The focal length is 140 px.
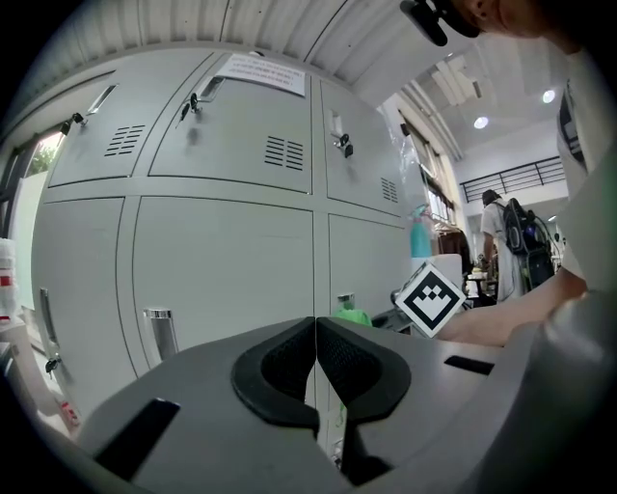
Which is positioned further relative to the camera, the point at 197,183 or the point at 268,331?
the point at 197,183

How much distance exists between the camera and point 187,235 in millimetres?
154

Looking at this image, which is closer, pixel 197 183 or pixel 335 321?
pixel 335 321

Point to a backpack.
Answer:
[519,228]

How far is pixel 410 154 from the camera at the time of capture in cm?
67.4

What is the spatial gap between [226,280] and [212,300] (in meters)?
0.03

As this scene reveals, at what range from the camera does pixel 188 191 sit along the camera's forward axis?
0.16 meters

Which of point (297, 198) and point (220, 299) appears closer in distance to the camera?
point (220, 299)

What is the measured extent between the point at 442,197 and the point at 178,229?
478.9 cm

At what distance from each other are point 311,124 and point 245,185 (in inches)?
8.39

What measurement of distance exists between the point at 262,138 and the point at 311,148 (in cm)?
9.7

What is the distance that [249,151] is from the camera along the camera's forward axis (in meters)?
0.20

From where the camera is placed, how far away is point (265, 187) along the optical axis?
0.686 feet

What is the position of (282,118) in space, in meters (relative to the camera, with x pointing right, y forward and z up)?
(-0.058, 0.233, 0.257)

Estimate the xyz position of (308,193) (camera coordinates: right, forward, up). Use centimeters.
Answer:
(-0.5, 24.4, 9.2)

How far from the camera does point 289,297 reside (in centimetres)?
21.2

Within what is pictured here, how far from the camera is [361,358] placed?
0.06 metres

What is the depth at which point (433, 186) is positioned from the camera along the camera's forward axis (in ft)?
8.85
